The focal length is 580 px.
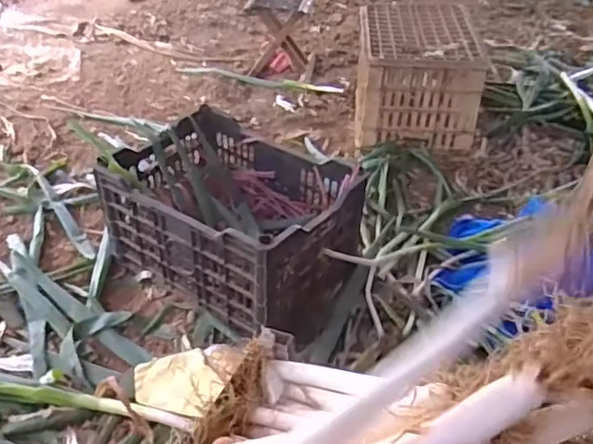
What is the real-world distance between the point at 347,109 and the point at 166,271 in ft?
3.12

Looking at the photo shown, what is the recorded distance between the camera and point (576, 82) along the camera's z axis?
2020mm

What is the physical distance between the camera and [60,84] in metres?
2.06

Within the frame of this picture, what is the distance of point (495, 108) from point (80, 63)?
1546 mm

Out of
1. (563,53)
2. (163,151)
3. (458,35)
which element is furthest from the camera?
(563,53)

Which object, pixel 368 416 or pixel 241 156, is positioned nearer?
pixel 368 416

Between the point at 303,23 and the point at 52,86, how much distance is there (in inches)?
42.82

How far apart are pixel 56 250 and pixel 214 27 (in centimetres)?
147.8

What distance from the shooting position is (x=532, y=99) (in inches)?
76.10

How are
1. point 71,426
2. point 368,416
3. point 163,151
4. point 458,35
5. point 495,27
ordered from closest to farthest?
1. point 368,416
2. point 71,426
3. point 163,151
4. point 458,35
5. point 495,27

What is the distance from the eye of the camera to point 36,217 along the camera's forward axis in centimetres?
142.0

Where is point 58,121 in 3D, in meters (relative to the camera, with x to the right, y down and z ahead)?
(-0.751, -0.316, 1.843)

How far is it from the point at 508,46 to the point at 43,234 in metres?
1.91

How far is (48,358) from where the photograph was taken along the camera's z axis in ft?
3.56

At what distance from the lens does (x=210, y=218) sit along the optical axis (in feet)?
4.25

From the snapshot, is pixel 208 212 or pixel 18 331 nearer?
pixel 18 331

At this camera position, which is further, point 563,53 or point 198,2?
point 198,2

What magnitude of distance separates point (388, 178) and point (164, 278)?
670 millimetres

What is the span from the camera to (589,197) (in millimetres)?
1285

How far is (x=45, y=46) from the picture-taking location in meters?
2.35

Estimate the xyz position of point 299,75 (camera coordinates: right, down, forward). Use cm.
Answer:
(1.2, -53.8, 214.2)

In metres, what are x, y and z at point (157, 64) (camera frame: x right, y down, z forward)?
(-0.537, -0.610, 2.253)

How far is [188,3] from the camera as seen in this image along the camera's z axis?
8.927 ft
